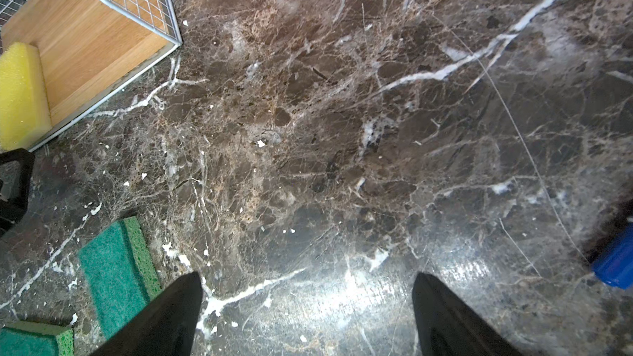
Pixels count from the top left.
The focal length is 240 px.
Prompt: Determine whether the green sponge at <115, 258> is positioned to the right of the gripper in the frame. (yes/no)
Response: No.

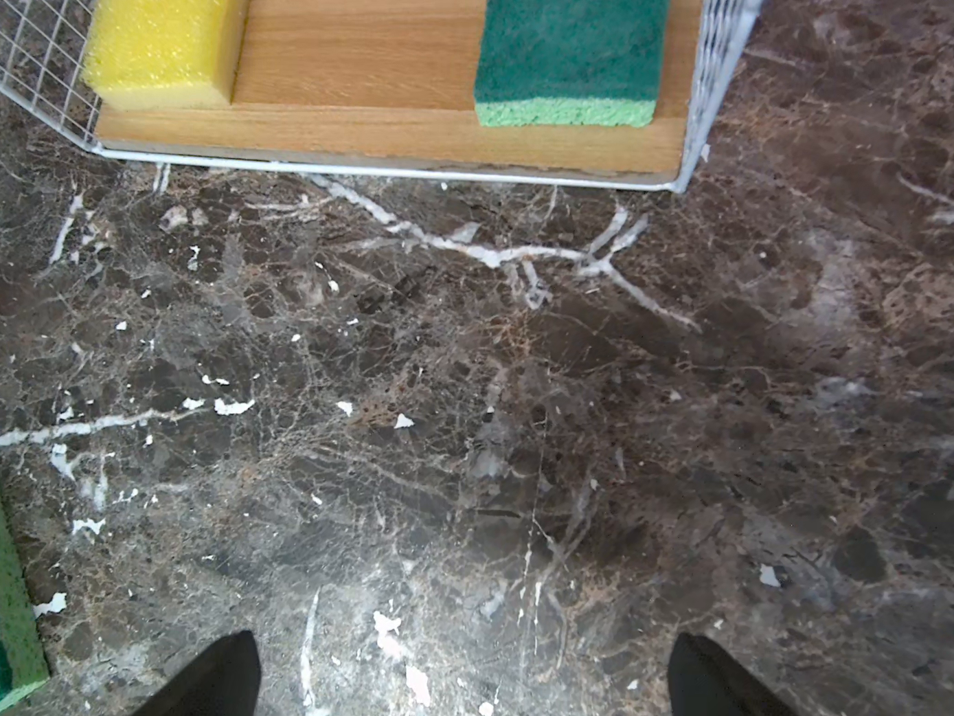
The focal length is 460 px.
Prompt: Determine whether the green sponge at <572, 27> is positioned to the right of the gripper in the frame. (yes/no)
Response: Yes.

